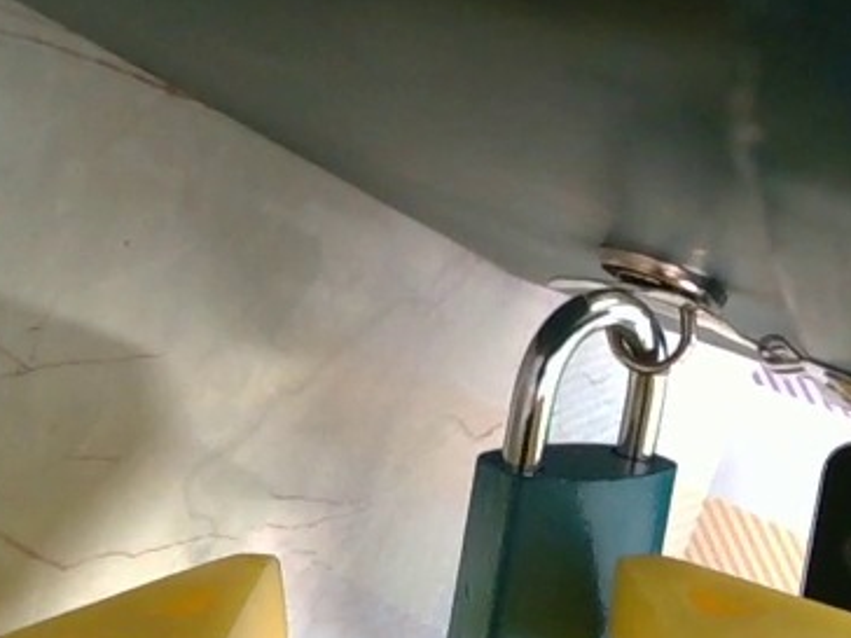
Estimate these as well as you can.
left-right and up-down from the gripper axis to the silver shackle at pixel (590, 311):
right by 1.6 centimeters, then up by 2.1 centimeters
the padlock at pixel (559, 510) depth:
10.3 centimeters
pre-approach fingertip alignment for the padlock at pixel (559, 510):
right by 1.3 centimeters, then up by 0.2 centimeters
